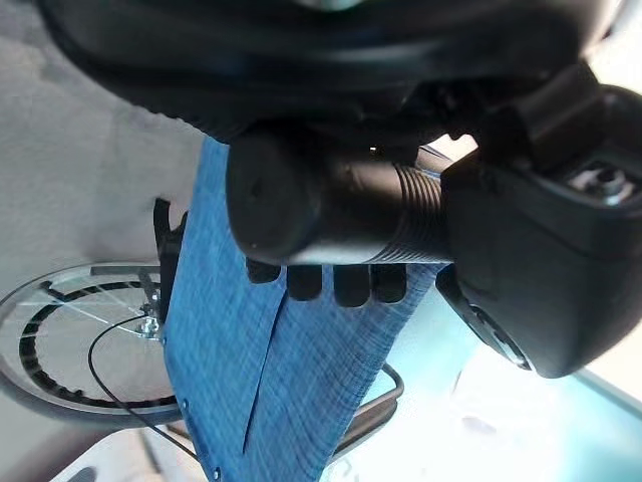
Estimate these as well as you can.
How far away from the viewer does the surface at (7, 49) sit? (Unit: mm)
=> 510 millimeters.
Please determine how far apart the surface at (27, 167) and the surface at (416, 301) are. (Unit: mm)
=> 814 millimeters.
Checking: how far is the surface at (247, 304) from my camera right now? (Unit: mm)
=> 299 millimeters.
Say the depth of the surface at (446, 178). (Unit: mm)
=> 73 millimeters.
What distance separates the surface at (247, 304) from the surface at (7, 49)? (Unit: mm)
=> 657 millimeters.
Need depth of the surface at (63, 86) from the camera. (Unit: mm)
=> 586 millimeters.
